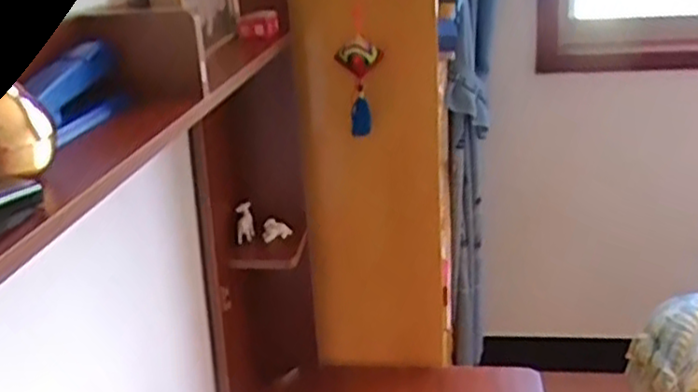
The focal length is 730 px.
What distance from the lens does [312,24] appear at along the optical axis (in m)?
1.050

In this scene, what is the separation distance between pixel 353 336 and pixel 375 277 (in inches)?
5.35

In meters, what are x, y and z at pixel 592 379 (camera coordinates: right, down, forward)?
(0.675, 0.509, 2.022)

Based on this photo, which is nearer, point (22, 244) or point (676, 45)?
point (22, 244)

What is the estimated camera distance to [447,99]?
5.710ft

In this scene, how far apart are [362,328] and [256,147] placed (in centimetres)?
37.5

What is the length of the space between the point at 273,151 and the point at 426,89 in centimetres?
21.6

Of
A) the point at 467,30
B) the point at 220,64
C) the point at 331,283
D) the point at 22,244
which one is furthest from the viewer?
the point at 467,30

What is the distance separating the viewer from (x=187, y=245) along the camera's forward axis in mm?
888

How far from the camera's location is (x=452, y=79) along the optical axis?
1697 millimetres

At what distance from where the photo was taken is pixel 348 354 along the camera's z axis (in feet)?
3.990

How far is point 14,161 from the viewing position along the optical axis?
0.418m

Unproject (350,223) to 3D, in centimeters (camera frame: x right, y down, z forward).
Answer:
(0.2, 4.1, 107.6)

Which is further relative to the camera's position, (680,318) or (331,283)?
(680,318)

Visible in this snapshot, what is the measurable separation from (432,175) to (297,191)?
0.183 m

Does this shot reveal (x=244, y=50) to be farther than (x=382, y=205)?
No

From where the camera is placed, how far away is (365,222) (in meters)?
1.068

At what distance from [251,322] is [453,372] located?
1.007 feet

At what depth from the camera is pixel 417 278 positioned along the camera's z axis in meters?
1.069

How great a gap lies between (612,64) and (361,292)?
39.56 inches

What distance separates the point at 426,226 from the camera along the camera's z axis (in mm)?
1023

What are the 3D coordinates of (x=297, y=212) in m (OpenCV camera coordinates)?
(-0.071, 0.022, 0.997)

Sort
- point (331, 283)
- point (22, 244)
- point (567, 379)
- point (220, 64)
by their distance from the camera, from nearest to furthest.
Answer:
point (22, 244) < point (220, 64) < point (331, 283) < point (567, 379)
